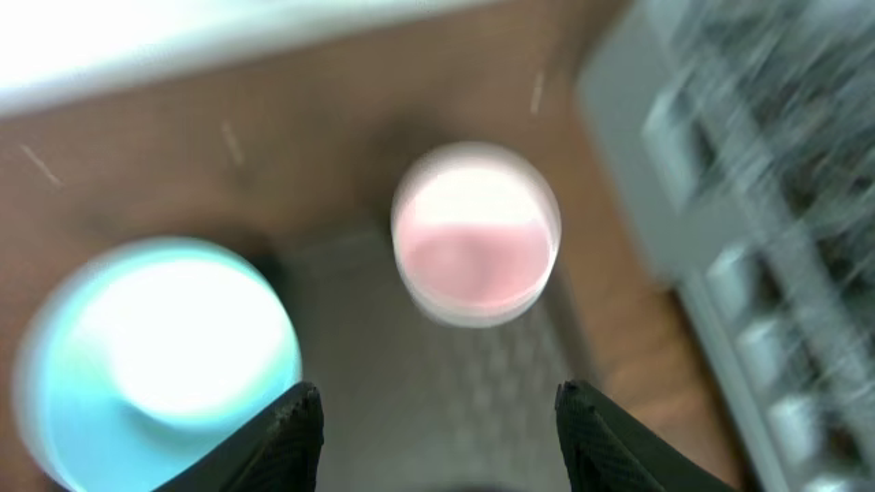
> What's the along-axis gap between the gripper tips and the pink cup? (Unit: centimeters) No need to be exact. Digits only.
14
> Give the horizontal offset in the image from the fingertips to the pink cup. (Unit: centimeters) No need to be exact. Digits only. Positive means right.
2
